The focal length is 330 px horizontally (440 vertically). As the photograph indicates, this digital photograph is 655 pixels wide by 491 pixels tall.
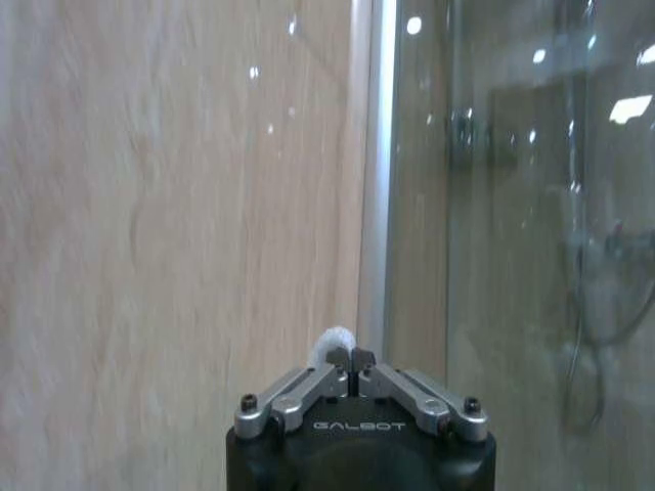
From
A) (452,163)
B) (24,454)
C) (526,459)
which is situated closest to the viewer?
(24,454)

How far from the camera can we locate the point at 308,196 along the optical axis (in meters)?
0.34

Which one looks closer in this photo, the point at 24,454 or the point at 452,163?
the point at 24,454

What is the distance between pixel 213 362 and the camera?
232mm

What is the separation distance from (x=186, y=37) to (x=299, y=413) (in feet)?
0.63

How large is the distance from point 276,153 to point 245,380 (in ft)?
0.47

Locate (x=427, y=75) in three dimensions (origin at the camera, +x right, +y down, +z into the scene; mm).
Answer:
(146, -200, 504)

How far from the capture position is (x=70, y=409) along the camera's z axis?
159 mm

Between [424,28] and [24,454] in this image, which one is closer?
[24,454]

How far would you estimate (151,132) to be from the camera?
19.5 cm

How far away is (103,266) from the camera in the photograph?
0.565 feet

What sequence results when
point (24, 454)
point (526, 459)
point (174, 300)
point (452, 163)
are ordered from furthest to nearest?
point (452, 163) → point (526, 459) → point (174, 300) → point (24, 454)

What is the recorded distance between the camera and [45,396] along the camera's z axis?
15.1 centimetres

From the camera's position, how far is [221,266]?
9.39 inches

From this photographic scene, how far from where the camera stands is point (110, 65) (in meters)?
0.17

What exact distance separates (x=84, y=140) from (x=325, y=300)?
242 mm

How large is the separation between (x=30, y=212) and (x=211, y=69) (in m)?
0.13

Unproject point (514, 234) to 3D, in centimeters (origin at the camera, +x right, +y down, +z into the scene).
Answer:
(24.1, -1.6, 43.6)

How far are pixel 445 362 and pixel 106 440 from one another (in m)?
0.38

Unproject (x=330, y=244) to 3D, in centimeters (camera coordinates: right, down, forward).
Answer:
(-0.1, -0.5, 37.2)

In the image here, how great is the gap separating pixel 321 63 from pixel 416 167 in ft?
0.64

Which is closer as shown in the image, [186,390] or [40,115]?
[40,115]

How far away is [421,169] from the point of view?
19.05 inches
